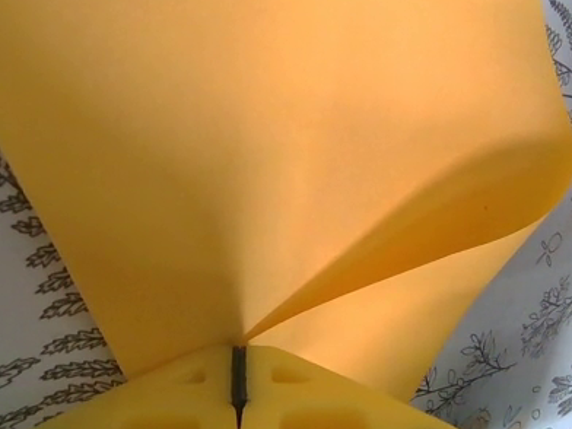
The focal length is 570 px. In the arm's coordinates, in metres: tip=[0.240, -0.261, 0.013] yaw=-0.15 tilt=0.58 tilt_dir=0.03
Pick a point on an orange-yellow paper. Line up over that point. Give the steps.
Orange-yellow paper: pixel (245, 41)
Where the gripper would land: (232, 368)
Gap right in the picture ≈ 0.002 m
Gap up in the picture ≈ 0.053 m
Picture right, in the arm's axes = (cos(yaw), sin(yaw)) = (cos(-0.15), sin(-0.15)) = (0.989, -0.149)
Picture up, in the arm's axes = (-sin(yaw), cos(yaw)) = (0.149, 0.989)
Move = gap right * picture right + gap up * picture up = 0.002 * (0.989, -0.149) + 0.053 * (0.149, 0.989) = (0.010, 0.052) m
Goal = tip + move = (0.240, -0.261) + (0.010, 0.052) = (0.250, -0.209) m
Distance to move = sqrt(0.010^2 + 0.052^2) = 0.053 m
Lined up to begin with (within 0.02 m)? 0.053 >= 0.02, so no
